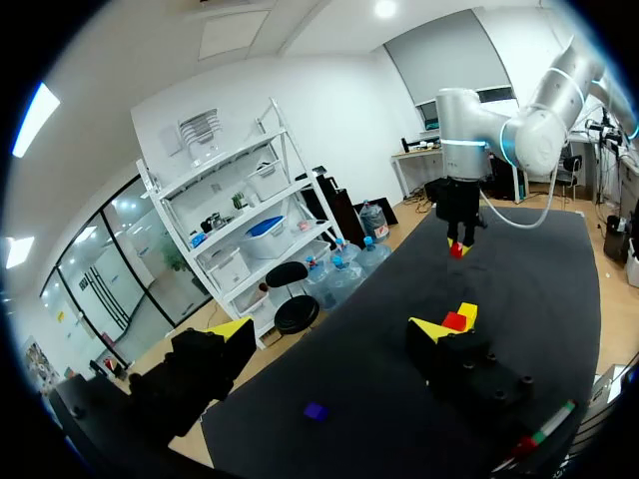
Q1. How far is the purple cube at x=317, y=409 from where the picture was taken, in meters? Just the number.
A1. 0.297

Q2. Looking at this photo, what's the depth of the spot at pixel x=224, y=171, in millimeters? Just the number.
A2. 1648

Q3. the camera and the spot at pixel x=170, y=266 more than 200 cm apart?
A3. yes

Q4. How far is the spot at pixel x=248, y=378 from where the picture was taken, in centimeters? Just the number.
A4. 132.8

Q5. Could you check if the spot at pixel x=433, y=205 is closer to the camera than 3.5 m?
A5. yes

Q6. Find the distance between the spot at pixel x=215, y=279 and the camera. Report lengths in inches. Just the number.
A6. 53.9

